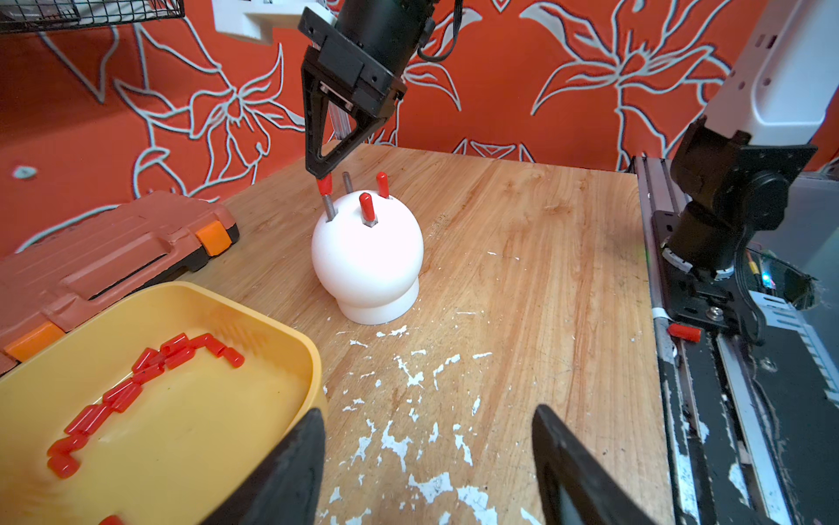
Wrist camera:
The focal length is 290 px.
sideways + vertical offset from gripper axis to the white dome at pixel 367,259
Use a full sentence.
To center the white dome at pixel 367,259 on the tool axis, the gripper moves 51 millimetres to the left and 36 millimetres down.
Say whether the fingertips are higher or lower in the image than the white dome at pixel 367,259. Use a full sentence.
In the image, the fingertips appear lower than the white dome at pixel 367,259.
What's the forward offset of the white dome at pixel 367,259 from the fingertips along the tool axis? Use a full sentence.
To be level with the white dome at pixel 367,259, the gripper must still advance 172 millimetres.
